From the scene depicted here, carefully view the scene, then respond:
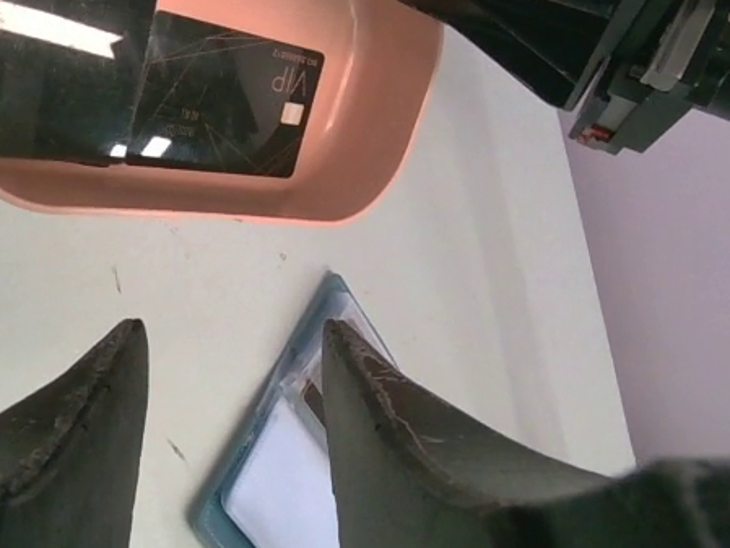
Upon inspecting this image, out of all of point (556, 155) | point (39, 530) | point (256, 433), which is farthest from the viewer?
point (556, 155)

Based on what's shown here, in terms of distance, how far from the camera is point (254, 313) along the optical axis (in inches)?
12.63

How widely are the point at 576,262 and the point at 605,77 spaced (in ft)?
1.823

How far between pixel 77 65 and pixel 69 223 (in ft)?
0.225

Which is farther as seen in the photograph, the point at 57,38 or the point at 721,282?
the point at 721,282

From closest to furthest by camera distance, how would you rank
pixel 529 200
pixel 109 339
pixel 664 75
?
pixel 109 339 → pixel 664 75 → pixel 529 200

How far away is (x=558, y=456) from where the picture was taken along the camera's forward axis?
60.2 centimetres

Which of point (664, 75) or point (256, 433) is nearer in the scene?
point (664, 75)

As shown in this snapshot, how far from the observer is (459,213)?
1.751 feet

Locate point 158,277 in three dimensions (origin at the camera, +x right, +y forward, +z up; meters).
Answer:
(-0.084, 0.274, -0.001)

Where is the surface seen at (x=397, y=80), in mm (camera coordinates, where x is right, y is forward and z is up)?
(12, 282, 77)

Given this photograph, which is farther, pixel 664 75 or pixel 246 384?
pixel 246 384

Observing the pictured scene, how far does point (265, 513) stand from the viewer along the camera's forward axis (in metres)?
0.288

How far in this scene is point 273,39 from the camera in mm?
255

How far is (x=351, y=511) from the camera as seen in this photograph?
0.108 m

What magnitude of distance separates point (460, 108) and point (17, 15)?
1.451 ft

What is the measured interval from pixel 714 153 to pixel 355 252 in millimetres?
542

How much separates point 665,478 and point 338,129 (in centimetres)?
26.9

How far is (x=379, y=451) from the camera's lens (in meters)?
0.088

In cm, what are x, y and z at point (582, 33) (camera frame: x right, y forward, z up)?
(6.5, 22.6, 7.4)

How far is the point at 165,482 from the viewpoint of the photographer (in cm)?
25.9

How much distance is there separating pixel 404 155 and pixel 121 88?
0.115 metres

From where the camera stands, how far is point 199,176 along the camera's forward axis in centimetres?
25.1
